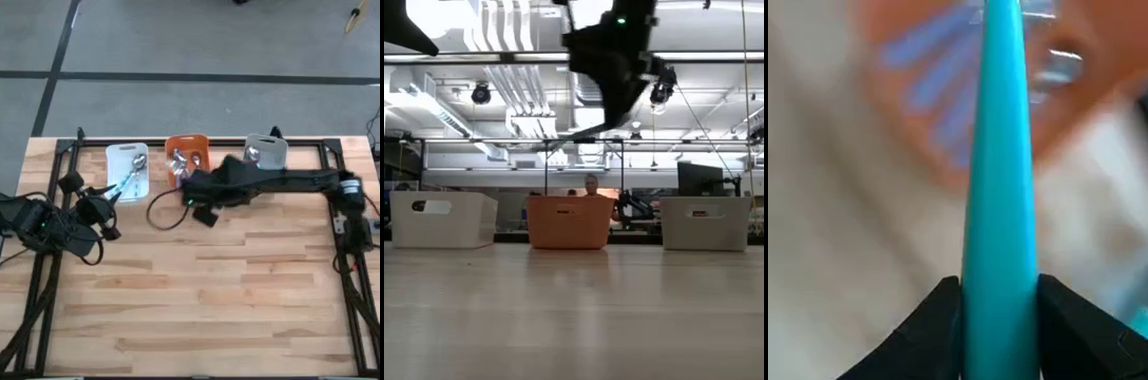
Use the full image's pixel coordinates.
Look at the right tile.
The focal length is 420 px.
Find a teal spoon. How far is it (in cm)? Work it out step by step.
Pixel: (999, 193)
Endpoints: (966, 217), (1035, 216)
Apparent size = sqrt((1035 - 966)^2 + (217 - 216)^2) = 69 px
True size ≈ 1.7 cm
Distance from the camera = focal length * true size / apparent size = 420 * 1.7 / 69 = 10.3 cm
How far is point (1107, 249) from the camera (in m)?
0.341
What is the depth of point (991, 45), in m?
0.112
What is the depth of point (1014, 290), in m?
0.096
